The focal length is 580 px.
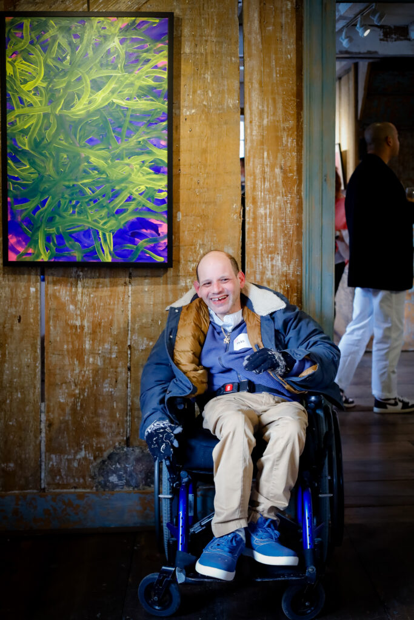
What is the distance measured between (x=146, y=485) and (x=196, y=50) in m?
1.76

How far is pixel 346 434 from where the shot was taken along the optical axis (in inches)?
137

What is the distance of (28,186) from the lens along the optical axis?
225 centimetres

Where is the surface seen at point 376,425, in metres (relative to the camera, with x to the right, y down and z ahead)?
(1.06, 0.73, 3.66)

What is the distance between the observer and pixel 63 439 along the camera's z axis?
238cm

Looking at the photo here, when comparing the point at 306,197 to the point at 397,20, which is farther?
the point at 397,20

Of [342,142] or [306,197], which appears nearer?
[306,197]

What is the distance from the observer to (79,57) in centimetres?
221

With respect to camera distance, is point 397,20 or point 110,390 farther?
point 397,20

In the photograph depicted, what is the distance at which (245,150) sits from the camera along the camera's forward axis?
230cm

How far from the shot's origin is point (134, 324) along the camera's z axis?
2352mm

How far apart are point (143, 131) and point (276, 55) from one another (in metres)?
0.60

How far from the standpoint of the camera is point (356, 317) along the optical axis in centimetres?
383

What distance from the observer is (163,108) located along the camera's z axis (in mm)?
2227

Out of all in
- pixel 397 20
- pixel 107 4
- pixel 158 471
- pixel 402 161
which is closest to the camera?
pixel 158 471

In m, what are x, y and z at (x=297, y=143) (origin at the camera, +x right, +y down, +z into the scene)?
(0.36, -0.66, 2.31)

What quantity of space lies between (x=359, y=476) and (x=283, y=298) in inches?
49.6

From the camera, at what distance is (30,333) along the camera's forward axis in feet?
7.66

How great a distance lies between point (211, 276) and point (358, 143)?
4.16m

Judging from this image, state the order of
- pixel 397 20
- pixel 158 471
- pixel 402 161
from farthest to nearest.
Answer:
pixel 402 161
pixel 397 20
pixel 158 471

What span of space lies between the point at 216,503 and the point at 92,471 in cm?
82

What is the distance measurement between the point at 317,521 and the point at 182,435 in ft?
1.84

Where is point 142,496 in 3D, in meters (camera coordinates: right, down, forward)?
(-0.26, 0.77, 2.39)
